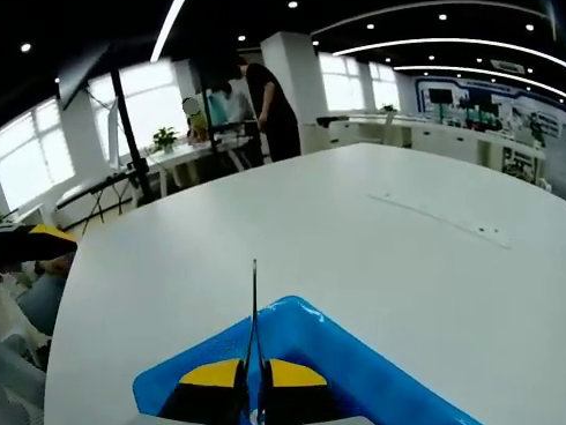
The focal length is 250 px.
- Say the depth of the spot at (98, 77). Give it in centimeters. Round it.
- 267cm
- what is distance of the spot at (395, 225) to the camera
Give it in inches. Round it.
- 13in
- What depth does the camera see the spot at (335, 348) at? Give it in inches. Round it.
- 5in
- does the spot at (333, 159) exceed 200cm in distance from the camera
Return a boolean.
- false
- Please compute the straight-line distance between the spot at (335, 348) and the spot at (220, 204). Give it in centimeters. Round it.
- 43cm
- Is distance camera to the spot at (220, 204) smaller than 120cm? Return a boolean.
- true
